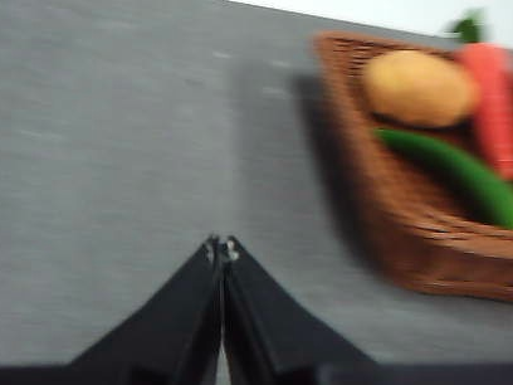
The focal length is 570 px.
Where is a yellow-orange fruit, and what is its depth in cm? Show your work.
Position in the image: (420, 87)
Edge pixels: (359, 81), (477, 95)
Size in pixels = √((477 − 359)² + (95 − 81)²) = 119 px
Physical size ≈ 9.7 cm
Depth = focal length × physical size ÷ size in pixels = 570 × 9.7 ÷ 119 = 46.5 cm
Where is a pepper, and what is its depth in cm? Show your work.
Position in the image: (464, 179)
Edge pixels: (454, 191), (478, 158)
Size in pixels = √((478 − 454)² + (191 − 158)²) = 41 px
Physical size ≈ 2.8 cm
Depth = focal length × physical size ÷ size in pixels = 570 × 2.8 ÷ 41 = 38.9 cm
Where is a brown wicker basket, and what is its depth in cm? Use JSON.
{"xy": [401, 203], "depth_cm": 28.9}
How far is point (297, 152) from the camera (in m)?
0.43
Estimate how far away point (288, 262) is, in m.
0.33
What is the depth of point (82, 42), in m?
0.53
